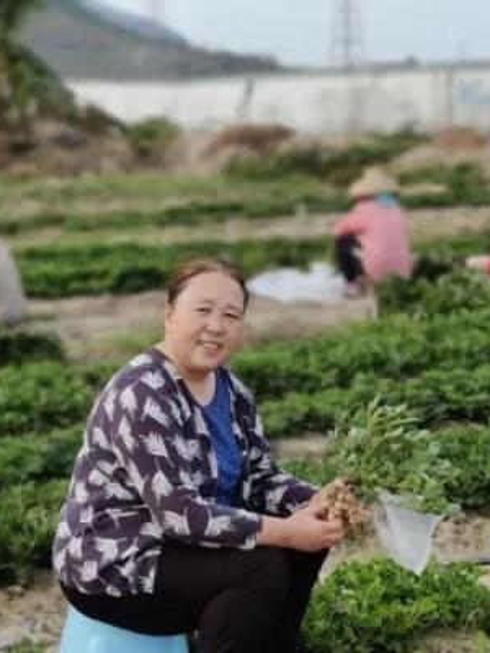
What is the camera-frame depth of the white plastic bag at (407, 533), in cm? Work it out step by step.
Opposite edges: (373, 516), (433, 548)
Actual span across the view ~ 18.3 cm
Span in pixels = sqrt((433 - 373)**2 + (548 - 516)**2) = 68 px
Focal length ~ 1330 px
Depth = focal length * actual span / span in pixels = 1330 * 18.3 / 68 = 357.9 cm
